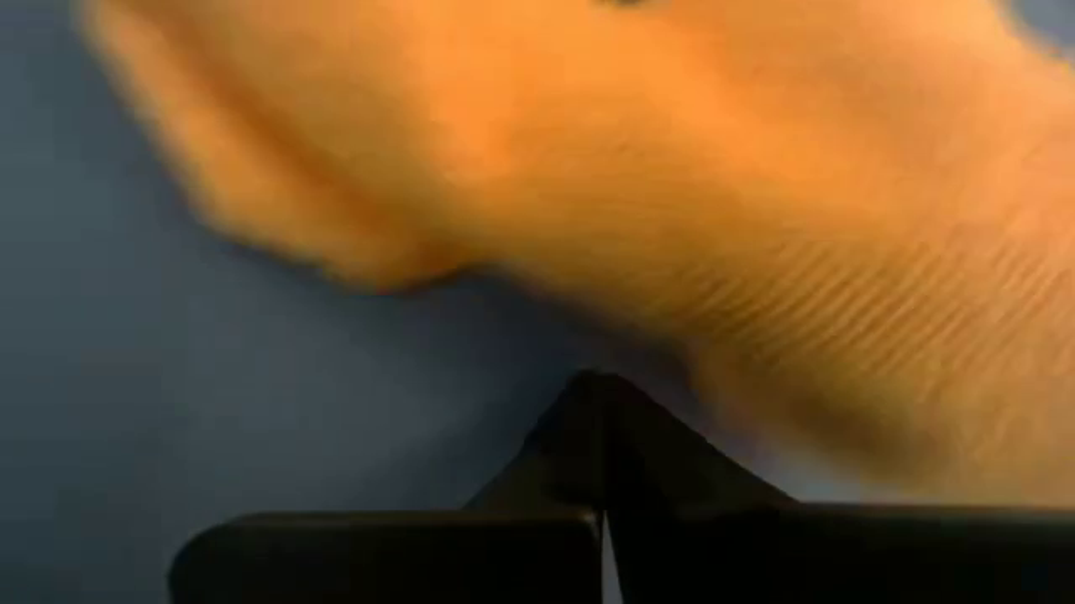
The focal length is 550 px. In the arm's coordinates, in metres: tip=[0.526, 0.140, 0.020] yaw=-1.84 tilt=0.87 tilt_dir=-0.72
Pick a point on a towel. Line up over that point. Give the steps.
Towel: at (760, 170)
Going straight down, the gripper lands at: (593, 396)
Offset right in the image: about 0.006 m
Offset up in the image: about 0.029 m
Image right, in the arm's axes = (cos(yaw), sin(yaw)) = (cos(-1.84), sin(-1.84)) = (-0.266, -0.964)
Image up, in the arm's axes = (-sin(yaw), cos(yaw)) = (0.964, -0.266)
Move = offset right * image right + offset up * image up = 0.006 * (-0.266, -0.964) + 0.029 * (0.964, -0.266) = (0.026, -0.013) m
Target = tip + move = (0.526, 0.140) + (0.026, -0.013) = (0.552, 0.127) m
Distance to move = sqrt(0.026^2 + (-0.013)^2) = 0.029 m
Lined up to begin with (within 0.02 m)? 0.029 >= 0.02, so no
